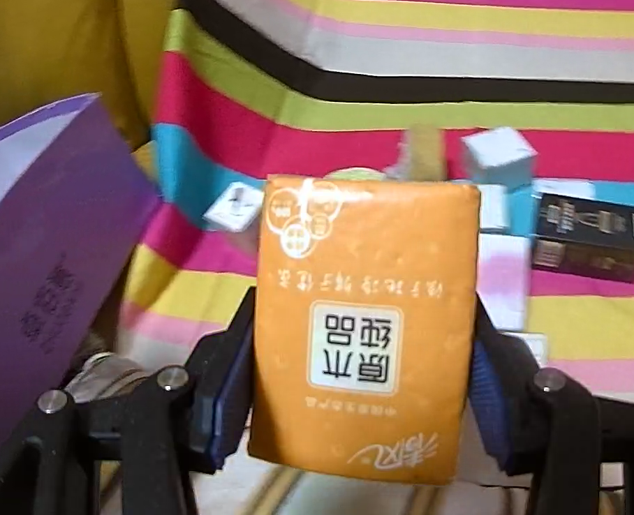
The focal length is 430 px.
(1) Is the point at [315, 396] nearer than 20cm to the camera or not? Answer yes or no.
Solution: yes
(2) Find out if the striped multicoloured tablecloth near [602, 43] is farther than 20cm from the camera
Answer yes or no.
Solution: yes
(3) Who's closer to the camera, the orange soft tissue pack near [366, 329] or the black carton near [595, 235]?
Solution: the orange soft tissue pack
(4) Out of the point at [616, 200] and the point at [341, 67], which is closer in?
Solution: the point at [616, 200]
